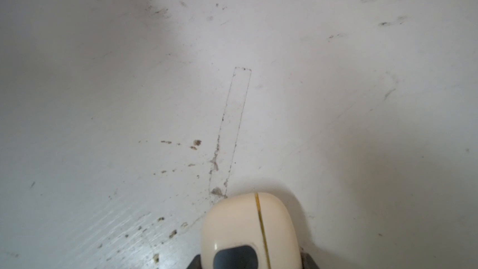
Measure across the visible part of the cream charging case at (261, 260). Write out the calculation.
Actual span: about 4.3 cm
Edge pixels: (201, 267), (300, 257)
Span in pixels = sqrt((300 - 201)^2 + (267 - 257)^2) = 100 px
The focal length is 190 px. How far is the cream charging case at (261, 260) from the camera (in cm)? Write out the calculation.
Depth = focal length * actual span / span in pixels = 190 * 4.3 / 100 = 8.2 cm
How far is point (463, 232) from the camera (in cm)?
10.3
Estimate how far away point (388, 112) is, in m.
0.123
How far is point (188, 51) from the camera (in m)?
0.137
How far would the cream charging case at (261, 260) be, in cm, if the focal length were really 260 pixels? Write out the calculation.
Depth = focal length * actual span / span in pixels = 260 * 4.3 / 100 = 11.2 cm
